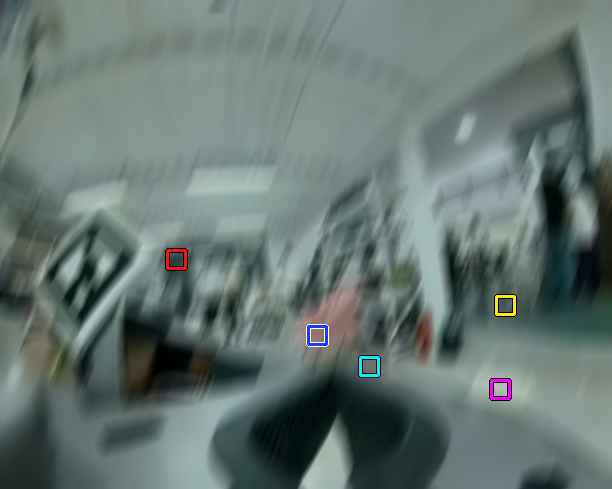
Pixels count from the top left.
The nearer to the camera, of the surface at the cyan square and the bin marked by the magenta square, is the bin marked by the magenta square.
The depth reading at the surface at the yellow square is 1.6 meters.
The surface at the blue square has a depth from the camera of 1.8 meters.
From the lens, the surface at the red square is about 5.6 meters away.
